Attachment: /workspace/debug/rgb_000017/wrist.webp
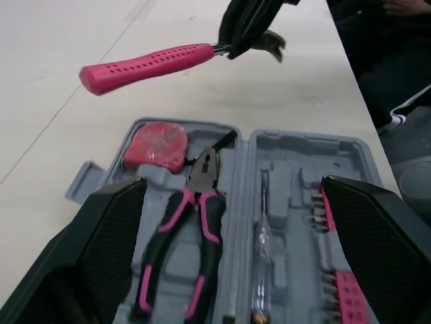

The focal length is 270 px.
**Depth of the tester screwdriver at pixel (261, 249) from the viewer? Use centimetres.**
It's about 19.5 centimetres away.

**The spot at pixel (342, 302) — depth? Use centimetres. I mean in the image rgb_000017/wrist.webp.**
17.2 centimetres or so.

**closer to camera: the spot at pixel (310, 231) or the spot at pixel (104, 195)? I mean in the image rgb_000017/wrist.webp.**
The spot at pixel (104, 195) is closest.

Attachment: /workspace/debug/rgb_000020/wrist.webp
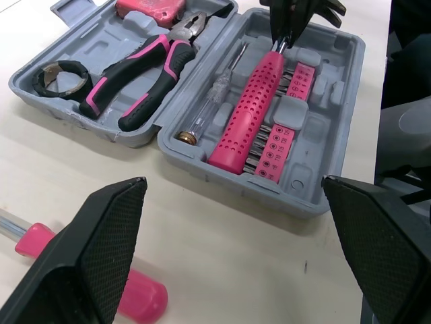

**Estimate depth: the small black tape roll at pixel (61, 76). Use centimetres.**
Depth: 21.3 centimetres.

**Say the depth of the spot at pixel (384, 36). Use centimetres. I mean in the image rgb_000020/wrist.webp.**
26.3 centimetres.

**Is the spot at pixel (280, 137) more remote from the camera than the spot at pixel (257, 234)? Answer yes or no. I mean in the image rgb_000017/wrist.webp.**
Yes.

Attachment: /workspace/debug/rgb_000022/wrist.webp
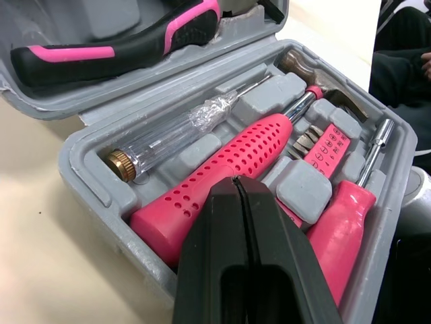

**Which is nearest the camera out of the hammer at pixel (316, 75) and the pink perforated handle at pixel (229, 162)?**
The pink perforated handle is nearer the lens.

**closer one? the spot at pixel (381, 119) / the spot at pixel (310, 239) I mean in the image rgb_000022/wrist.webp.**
Closer: the spot at pixel (310, 239)

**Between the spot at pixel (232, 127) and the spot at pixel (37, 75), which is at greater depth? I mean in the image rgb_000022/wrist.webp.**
That would be the spot at pixel (232, 127).

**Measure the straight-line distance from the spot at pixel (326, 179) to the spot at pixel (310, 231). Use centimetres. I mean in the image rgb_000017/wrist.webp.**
About 12.1 centimetres.

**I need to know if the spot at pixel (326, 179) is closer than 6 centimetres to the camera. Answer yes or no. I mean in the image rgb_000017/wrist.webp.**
No.

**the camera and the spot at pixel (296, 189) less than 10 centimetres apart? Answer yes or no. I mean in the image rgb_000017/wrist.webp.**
No.

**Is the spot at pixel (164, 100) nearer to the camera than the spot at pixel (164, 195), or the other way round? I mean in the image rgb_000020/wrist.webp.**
I'd say the spot at pixel (164, 195).

